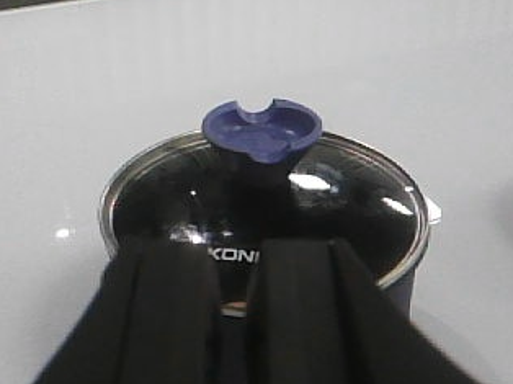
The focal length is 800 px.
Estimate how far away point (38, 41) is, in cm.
84.7
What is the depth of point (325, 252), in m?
0.112
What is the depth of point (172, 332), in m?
0.092
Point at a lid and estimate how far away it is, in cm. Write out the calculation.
Location: (250, 178)
Edges: (104, 231), (408, 176)
Apparent size = √((408 − 104)² + (231 − 176)²) = 309 px
Physical size ≈ 16.5 cm
Distance from the camera = focal length × physical size ÷ apparent size = 800 × 16.5 ÷ 309 = 42.7 cm
